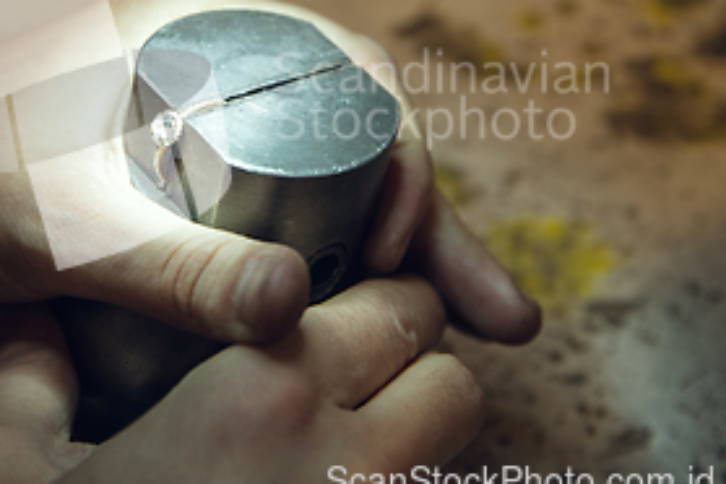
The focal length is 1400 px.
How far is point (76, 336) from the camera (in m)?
0.36
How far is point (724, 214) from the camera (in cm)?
43.6
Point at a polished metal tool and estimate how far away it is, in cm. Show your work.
Location: (235, 173)
Opposite edges: (84, 438), (318, 32)
Span in pixels = √((318 - 84)² + (438 - 32)²) = 469 px
True span ≈ 11.0 cm
Depth = focal length · true span / span in pixels = 1400 · 11.0 / 469 = 32.8 cm
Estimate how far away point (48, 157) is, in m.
0.36
